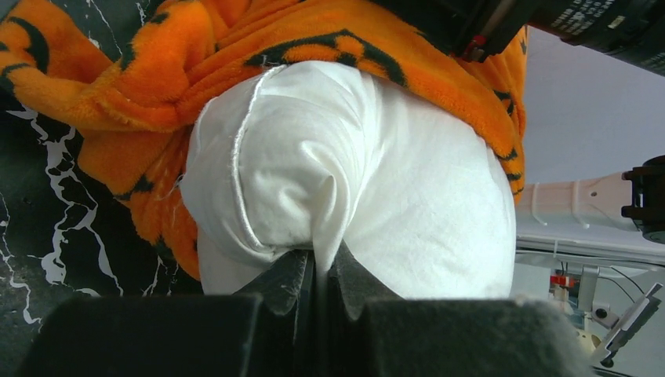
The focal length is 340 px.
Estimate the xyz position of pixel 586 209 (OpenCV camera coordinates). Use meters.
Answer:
(0.330, 0.022, 0.426)

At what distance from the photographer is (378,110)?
0.160m

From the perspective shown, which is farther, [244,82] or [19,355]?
[19,355]

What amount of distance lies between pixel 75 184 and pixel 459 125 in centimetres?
24.0

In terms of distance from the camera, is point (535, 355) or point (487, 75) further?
point (487, 75)

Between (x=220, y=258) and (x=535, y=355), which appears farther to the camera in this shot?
(x=220, y=258)

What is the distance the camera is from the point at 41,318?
20.6 cm

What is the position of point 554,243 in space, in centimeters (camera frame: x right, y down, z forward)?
(53.0, 12.0, 77.8)

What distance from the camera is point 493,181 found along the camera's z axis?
0.615ft

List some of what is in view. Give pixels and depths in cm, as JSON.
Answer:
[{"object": "pillow", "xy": [376, 181], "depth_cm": 15.2}]

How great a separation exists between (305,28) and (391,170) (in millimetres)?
79

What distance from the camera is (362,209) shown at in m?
0.146

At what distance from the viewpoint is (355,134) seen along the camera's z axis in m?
0.137

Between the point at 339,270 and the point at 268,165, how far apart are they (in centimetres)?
4.4

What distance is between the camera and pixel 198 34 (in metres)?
0.167

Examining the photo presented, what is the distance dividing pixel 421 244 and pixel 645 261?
2.741ft

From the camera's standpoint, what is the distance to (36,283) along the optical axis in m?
0.203

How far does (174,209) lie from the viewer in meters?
0.174
